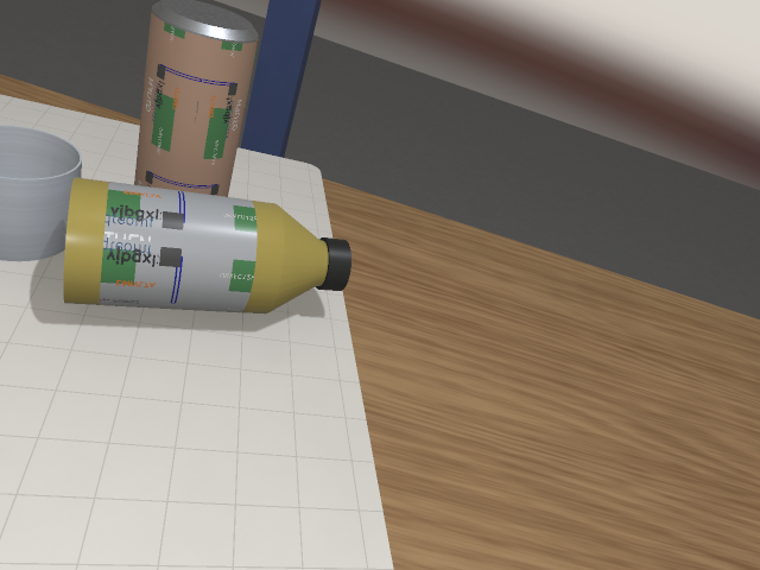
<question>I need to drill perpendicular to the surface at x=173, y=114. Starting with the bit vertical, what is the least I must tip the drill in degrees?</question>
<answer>90</answer>
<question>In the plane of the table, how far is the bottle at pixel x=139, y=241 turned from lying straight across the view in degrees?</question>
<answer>18</answer>
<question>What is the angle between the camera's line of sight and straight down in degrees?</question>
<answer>59</answer>
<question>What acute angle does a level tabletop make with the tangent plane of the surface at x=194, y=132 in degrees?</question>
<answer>90</answer>
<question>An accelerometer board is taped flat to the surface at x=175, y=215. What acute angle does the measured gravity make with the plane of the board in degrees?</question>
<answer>66</answer>
